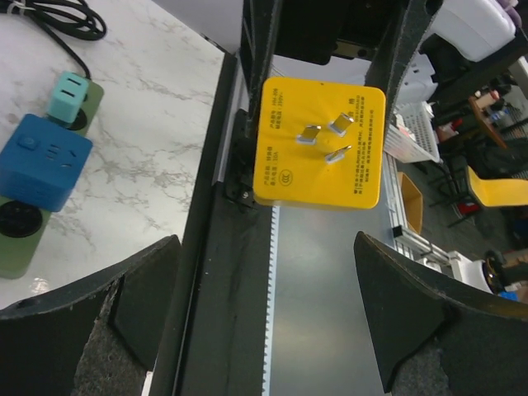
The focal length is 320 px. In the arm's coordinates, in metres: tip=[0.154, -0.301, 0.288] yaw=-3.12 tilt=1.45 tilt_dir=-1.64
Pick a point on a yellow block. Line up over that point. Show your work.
Yellow block: pixel (294, 173)
Going straight down, the gripper lands at: (109, 326)
Offset right in the image: about 0.002 m
Offset up in the image: about 0.026 m
Image right, in the arm's axes = (cos(yaw), sin(yaw)) = (cos(-3.12), sin(-3.12)) = (-1.000, -0.022)
Image up, in the arm's axes = (-sin(yaw), cos(yaw)) = (0.022, -1.000)
Move = offset right * image right + offset up * image up = 0.002 * (-1.000, -0.022) + 0.026 * (0.022, -1.000) = (-0.001, -0.026) m
Goal = tip + move = (0.154, -0.301) + (-0.001, -0.026) = (0.153, -0.327) m
Distance to move = sqrt((-0.001)^2 + (-0.026)^2) = 0.026 m
Lined up before the move (within 0.02 m)? 0.026 >= 0.02, so no
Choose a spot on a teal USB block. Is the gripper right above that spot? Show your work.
Teal USB block: pixel (68, 95)
Going straight down, the gripper lands at: (109, 326)
Offset right in the image: about -0.109 m
Offset up in the image: about 0.204 m
Image right, in the arm's axes = (cos(yaw), sin(yaw)) = (cos(-3.12), sin(-3.12)) = (-1.000, -0.022)
Image up, in the arm's axes = (-sin(yaw), cos(yaw)) = (0.022, -1.000)
Move = offset right * image right + offset up * image up = -0.109 * (-1.000, -0.022) + 0.204 * (0.022, -1.000) = (0.113, -0.202) m
Goal = tip + move = (0.154, -0.301) + (0.113, -0.202) = (0.267, -0.503) m
Distance to move = sqrt(0.113^2 + (-0.202)^2) = 0.231 m
Lined up (within 0.02 m)? 0.231 >= 0.02, so no
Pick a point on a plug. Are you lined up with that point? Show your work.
Plug: pixel (43, 158)
Going straight down, the gripper lands at: (109, 326)
Offset right in the image: about -0.106 m
Offset up in the image: about 0.114 m
Image right, in the arm's axes = (cos(yaw), sin(yaw)) = (cos(-3.12), sin(-3.12)) = (-1.000, -0.022)
Image up, in the arm's axes = (-sin(yaw), cos(yaw)) = (0.022, -1.000)
Move = offset right * image right + offset up * image up = -0.106 * (-1.000, -0.022) + 0.114 * (0.022, -1.000) = (0.109, -0.112) m
Goal = tip + move = (0.154, -0.301) + (0.109, -0.112) = (0.263, -0.413) m
Distance to move = sqrt(0.109^2 + (-0.112)^2) = 0.156 m
Lined up (within 0.02 m)? 0.156 >= 0.02, so no
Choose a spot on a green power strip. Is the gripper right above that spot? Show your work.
Green power strip: pixel (28, 220)
Going straight down, the gripper lands at: (109, 326)
Offset right in the image: about -0.101 m
Offset up in the image: about 0.080 m
Image right, in the arm's axes = (cos(yaw), sin(yaw)) = (cos(-3.12), sin(-3.12)) = (-1.000, -0.022)
Image up, in the arm's axes = (-sin(yaw), cos(yaw)) = (0.022, -1.000)
Move = offset right * image right + offset up * image up = -0.101 * (-1.000, -0.022) + 0.080 * (0.022, -1.000) = (0.103, -0.078) m
Goal = tip + move = (0.154, -0.301) + (0.103, -0.078) = (0.257, -0.379) m
Distance to move = sqrt(0.103^2 + (-0.078)^2) = 0.129 m
Lined up (within 0.02 m)? 0.129 >= 0.02, so no
